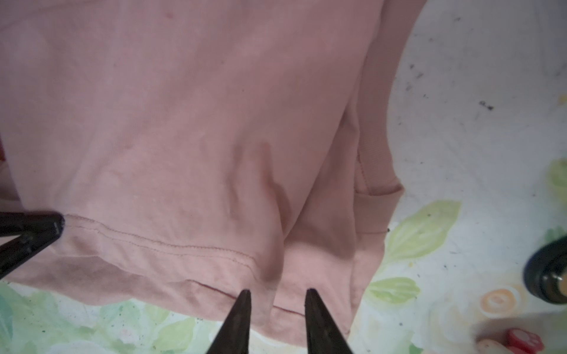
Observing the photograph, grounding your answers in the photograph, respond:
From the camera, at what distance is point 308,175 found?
113 mm

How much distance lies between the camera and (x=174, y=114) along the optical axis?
106mm

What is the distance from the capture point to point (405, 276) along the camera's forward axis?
14.0 cm

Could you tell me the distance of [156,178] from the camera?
11.4 centimetres

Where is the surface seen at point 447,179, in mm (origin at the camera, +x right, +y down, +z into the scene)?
(105, -5, 122)

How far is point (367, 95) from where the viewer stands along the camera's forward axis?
0.364 ft

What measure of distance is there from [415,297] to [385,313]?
24mm

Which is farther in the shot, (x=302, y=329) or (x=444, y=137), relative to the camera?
(x=302, y=329)

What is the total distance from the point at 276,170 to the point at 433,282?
5.31 inches

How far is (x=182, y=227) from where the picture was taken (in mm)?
121

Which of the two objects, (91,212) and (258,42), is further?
(91,212)

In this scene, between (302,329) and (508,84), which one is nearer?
(508,84)

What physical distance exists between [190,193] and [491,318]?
0.745ft

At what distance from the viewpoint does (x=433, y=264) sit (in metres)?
0.137

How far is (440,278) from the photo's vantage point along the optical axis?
139 mm

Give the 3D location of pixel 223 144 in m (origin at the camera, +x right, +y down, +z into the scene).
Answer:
(-0.030, -0.022, 0.109)

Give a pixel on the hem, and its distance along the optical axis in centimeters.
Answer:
(184, 248), 12.6 centimeters

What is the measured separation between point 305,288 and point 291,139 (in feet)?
0.309
